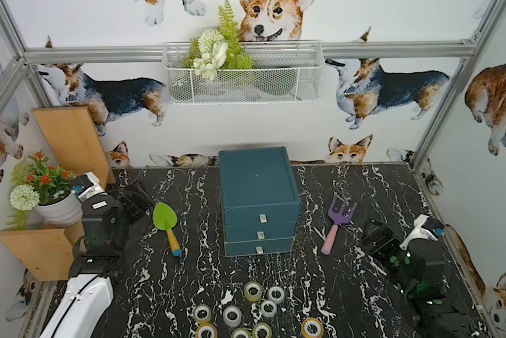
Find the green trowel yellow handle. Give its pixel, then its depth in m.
(164, 217), 1.103 m
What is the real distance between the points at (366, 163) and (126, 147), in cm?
83.8
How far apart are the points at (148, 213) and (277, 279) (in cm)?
44.8
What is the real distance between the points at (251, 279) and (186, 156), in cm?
50.7
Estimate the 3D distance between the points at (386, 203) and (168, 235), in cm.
69.1
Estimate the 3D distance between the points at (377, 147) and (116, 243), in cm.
96.4
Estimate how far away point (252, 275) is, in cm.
97.9
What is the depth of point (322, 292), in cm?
94.6
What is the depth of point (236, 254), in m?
1.00
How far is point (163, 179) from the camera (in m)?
1.21
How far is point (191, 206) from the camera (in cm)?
114.0
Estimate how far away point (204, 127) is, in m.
1.17
